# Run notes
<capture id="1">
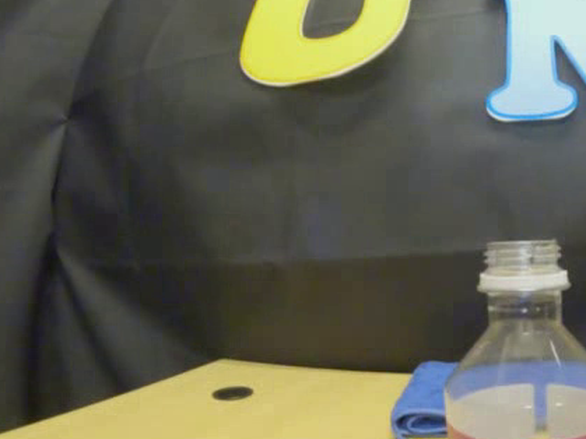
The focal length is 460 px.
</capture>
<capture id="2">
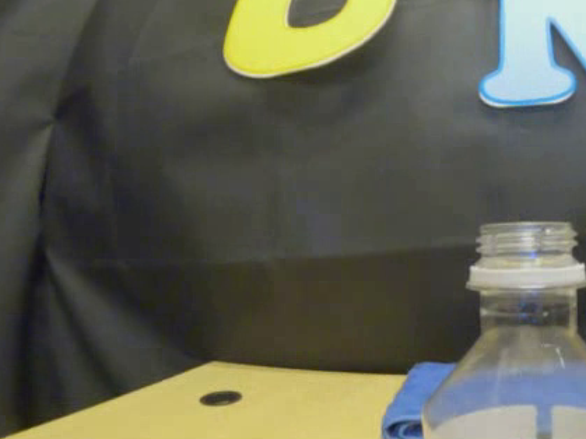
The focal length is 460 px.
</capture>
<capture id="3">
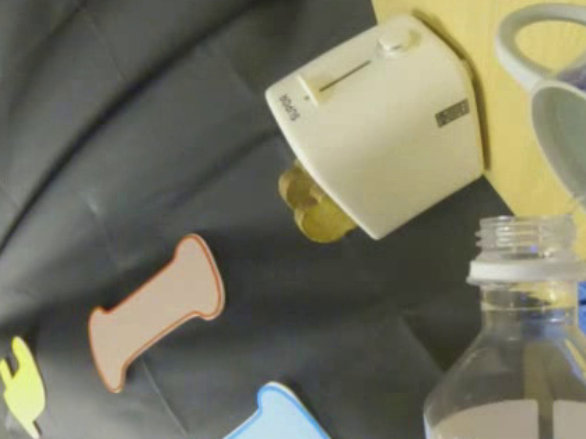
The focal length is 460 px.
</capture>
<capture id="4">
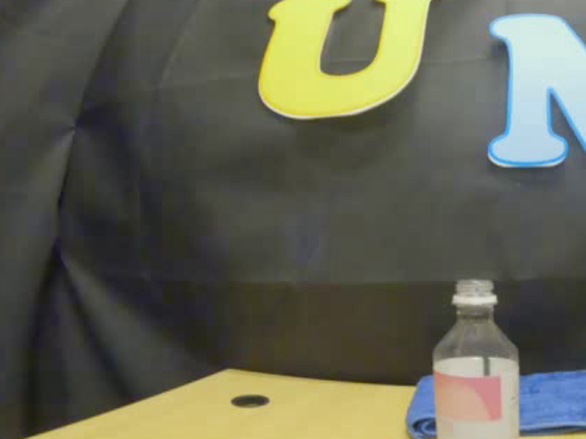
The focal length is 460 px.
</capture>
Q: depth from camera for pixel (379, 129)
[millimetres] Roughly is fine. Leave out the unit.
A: 684
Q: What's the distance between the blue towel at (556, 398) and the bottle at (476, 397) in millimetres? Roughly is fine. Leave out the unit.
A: 282
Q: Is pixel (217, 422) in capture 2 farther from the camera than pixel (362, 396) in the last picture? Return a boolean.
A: False
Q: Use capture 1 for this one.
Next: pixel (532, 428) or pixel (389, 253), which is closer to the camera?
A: pixel (532, 428)
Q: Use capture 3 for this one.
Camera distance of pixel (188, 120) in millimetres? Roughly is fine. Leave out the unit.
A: 747
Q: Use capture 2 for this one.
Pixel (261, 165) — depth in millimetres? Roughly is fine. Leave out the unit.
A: 650
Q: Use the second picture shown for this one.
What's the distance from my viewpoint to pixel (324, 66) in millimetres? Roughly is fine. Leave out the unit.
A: 607
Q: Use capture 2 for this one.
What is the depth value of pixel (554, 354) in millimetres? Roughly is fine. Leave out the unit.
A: 90
